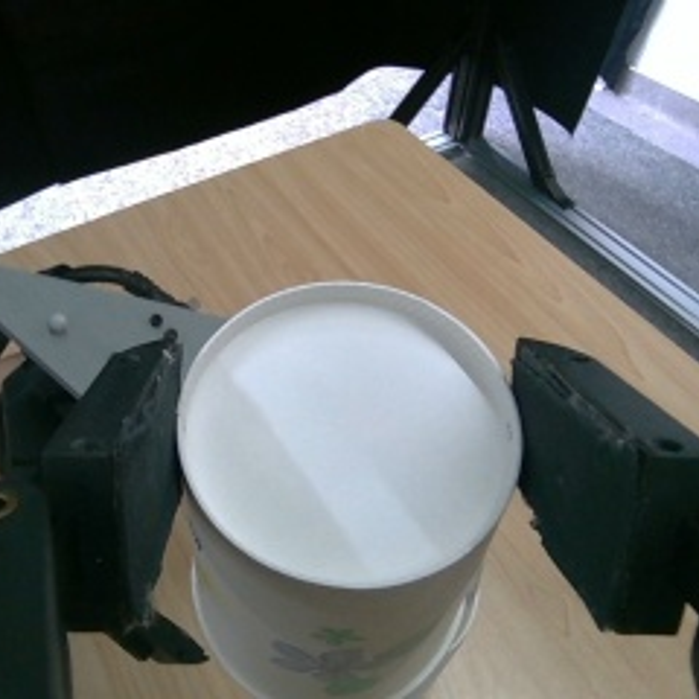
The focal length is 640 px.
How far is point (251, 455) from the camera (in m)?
0.089
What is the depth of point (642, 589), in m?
0.072
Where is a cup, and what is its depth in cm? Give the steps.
Pixel: (345, 482)
Edge pixels: (190, 490), (514, 490)
Apparent size = 514 - 190 = 324 px
Real size ~ 4.4 cm
Depth = focal length * real size / apparent size = 640 * 4.4 / 324 = 8.7 cm
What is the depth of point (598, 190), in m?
1.521
